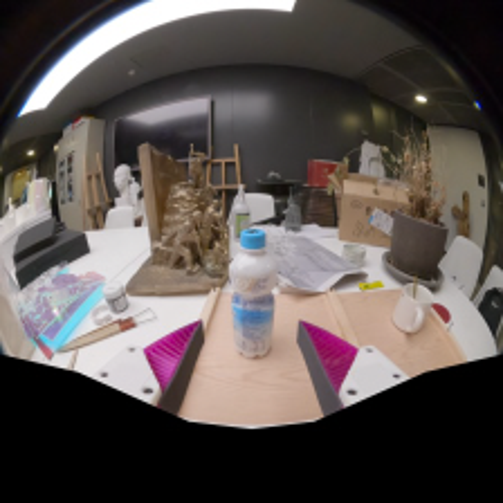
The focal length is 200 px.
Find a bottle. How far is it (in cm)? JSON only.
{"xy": [252, 272], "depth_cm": 23.1}
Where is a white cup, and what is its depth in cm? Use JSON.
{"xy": [409, 315], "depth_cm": 28.1}
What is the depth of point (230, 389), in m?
0.23
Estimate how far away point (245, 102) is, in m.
1.97
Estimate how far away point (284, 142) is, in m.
2.18
